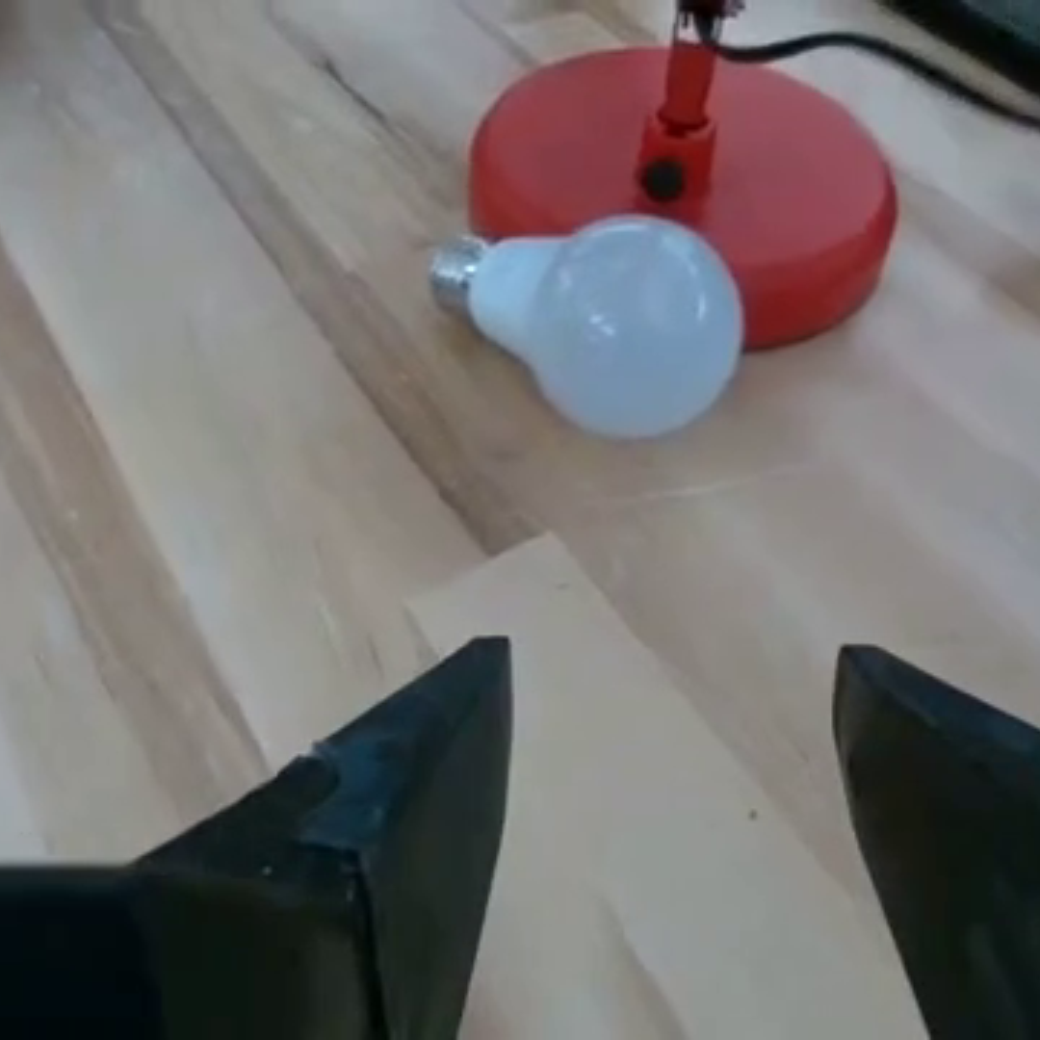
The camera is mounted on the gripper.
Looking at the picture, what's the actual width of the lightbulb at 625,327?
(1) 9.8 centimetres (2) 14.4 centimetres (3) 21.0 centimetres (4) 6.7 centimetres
4
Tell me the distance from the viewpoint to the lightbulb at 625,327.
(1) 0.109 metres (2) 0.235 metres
2
